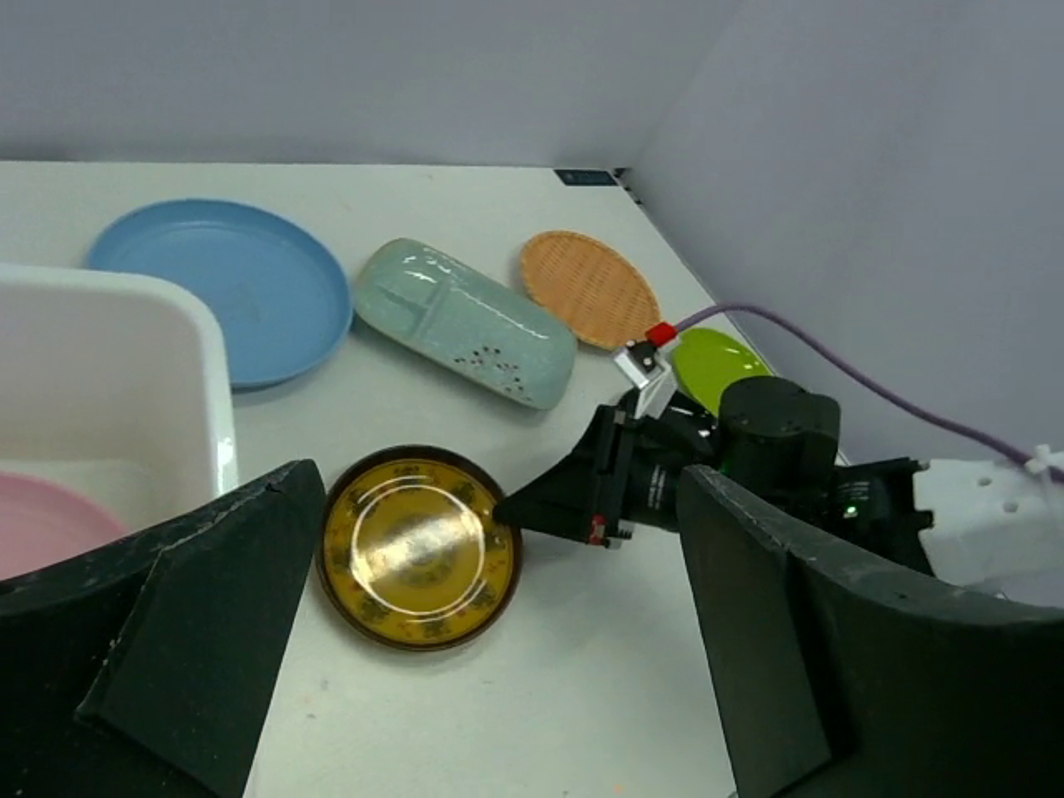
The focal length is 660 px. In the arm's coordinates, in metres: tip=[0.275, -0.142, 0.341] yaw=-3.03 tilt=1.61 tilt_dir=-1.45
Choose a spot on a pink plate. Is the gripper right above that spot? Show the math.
Pink plate: pixel (50, 524)
Going straight down, the gripper lands at: (278, 774)
Offset right in the picture ~ -0.162 m
Offset up in the picture ~ 0.112 m
Picture right, in the arm's axes = (cos(yaw), sin(yaw)) = (cos(-3.03), sin(-3.03)) = (-0.994, -0.111)
Picture up, in the arm's axes = (-sin(yaw), cos(yaw)) = (0.111, -0.994)
Move = offset right * picture right + offset up * picture up = -0.162 * (-0.994, -0.111) + 0.112 * (0.111, -0.994) = (0.173, -0.093) m
Target = tip + move = (0.275, -0.142) + (0.173, -0.093) = (0.448, -0.235) m
Distance to move = sqrt(0.173**2 + (-0.093)**2) = 0.196 m
Lined up (within 0.02 m)? 0.196 >= 0.02, so no
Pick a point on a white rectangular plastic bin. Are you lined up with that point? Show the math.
White rectangular plastic bin: pixel (117, 403)
Going straight down, the gripper lands at: (278, 774)
Offset right in the picture ~ -0.143 m
Offset up in the picture ~ 0.159 m
Picture right, in the arm's axes = (cos(yaw), sin(yaw)) = (cos(-3.03), sin(-3.03)) = (-0.994, -0.111)
Picture up, in the arm's axes = (-sin(yaw), cos(yaw)) = (0.111, -0.994)
Move = offset right * picture right + offset up * picture up = -0.143 * (-0.994, -0.111) + 0.159 * (0.111, -0.994) = (0.160, -0.142) m
Target = tip + move = (0.275, -0.142) + (0.160, -0.142) = (0.435, -0.284) m
Distance to move = sqrt(0.160**2 + (-0.142)**2) = 0.214 m
Lined up (within 0.02 m)? 0.214 >= 0.02, so no
